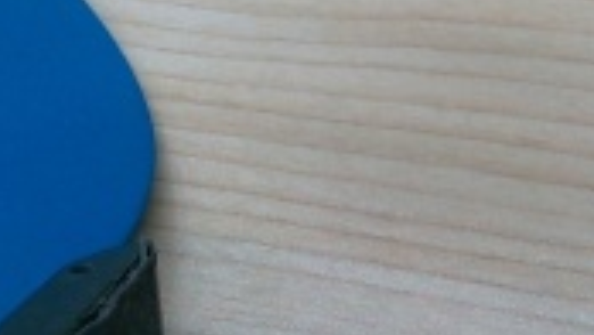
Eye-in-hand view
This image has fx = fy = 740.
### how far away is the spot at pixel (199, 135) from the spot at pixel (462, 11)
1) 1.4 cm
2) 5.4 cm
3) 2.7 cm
2) 5.4 cm

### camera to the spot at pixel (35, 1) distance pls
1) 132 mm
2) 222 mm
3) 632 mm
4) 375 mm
1) 132 mm

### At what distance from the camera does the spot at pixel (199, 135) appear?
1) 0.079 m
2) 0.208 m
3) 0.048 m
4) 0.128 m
4) 0.128 m

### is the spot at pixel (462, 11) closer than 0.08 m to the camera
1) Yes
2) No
2) No

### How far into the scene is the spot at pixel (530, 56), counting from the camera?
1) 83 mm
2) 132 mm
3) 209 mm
2) 132 mm

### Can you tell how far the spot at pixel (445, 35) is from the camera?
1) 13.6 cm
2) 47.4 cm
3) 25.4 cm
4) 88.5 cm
1) 13.6 cm

